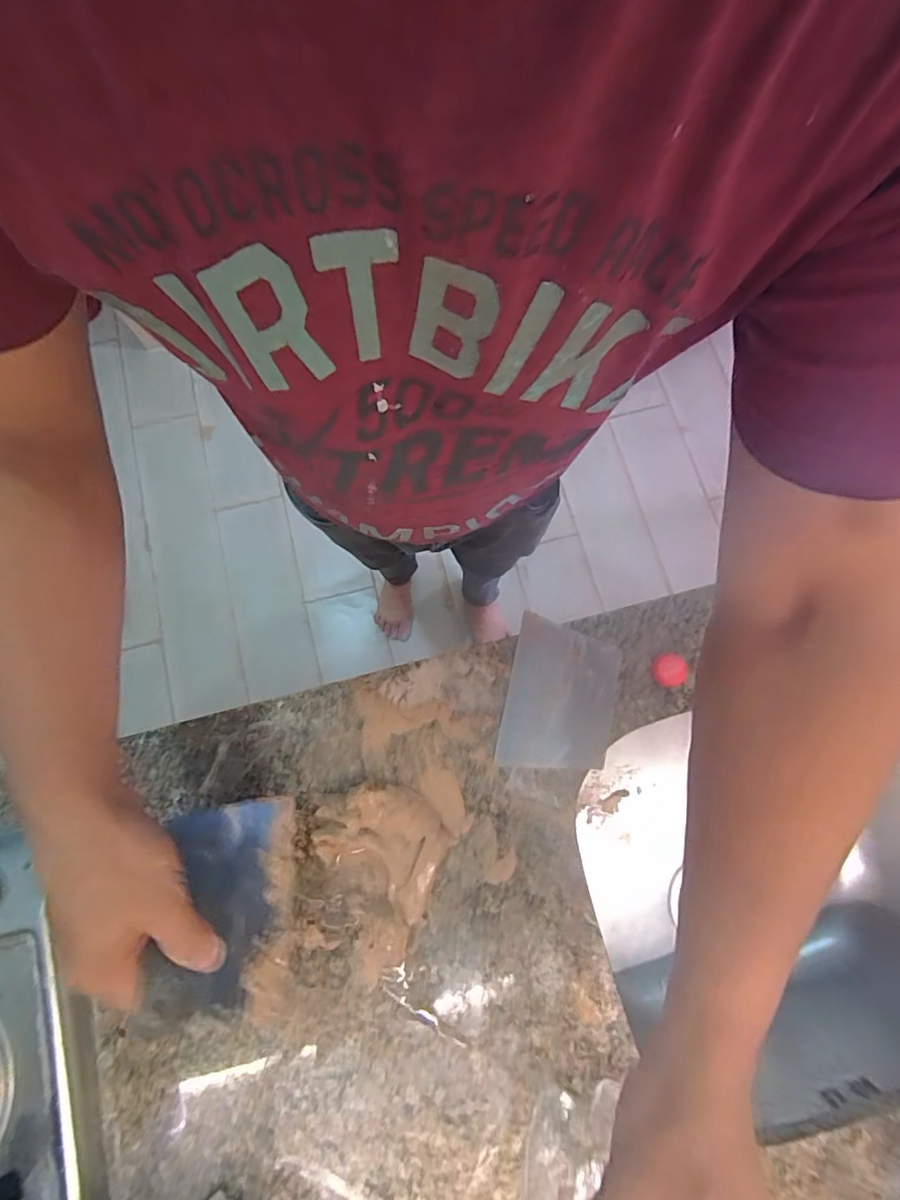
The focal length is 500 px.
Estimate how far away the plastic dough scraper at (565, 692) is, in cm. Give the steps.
Edges: (574, 629), (546, 770)
Real size ≈ 13.5 cm
Size in pixels = √((574 - 546)² + (770 - 629)²) = 144 px
Distance from the camera = focal length × real size / size in pixels = 500 × 13.5 / 144 = 46.9 cm
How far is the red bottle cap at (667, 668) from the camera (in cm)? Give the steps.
Edges: (651, 670), (688, 670)
Real size ≈ 3.5 cm
Size in pixels = 688 - 651 = 37 px
Distance from the camera = focal length × real size / size in pixels = 500 × 3.5 / 37 = 47.3 cm
